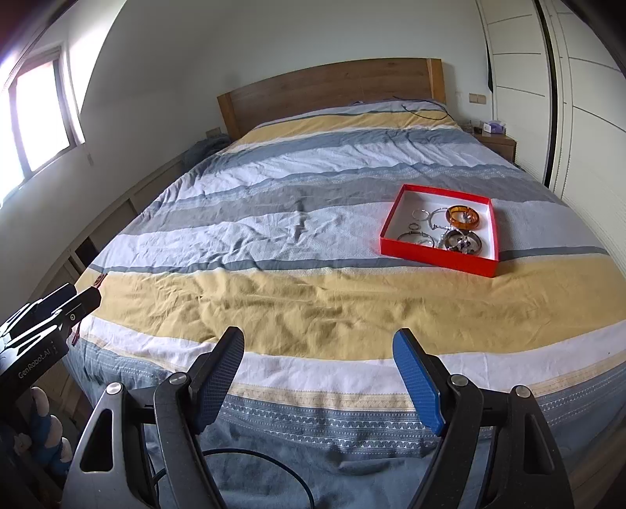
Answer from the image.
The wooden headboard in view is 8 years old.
Operator: What's the range from the camera to point (350, 258)? Round it. Spell it out.
Robot: forty-two centimetres
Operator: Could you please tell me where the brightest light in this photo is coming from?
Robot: The brightest light comes from the window on the left, which looks washed out.
Operator: Please report the distance between the lens and the red tray located at (438, 257). Round it. Spell it out.
Robot: thirty-five centimetres
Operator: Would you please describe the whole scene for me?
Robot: A bed with a wooden headboard and a striped cover in yellow, white, grey and blue fills most of a bedroom, with a window on the left and pale panelled doors on the right. An open red box with a white inside sits on the bed, holding several ring-shaped items that look like jewellery. Dark gripper parts reach into the view from the bottom and left edges.
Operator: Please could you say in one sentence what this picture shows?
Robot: It shows a robot gripper's view of a bedroom, with an open box of ring-shaped items resting on a striped bed.
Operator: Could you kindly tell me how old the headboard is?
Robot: It is 8 years old.
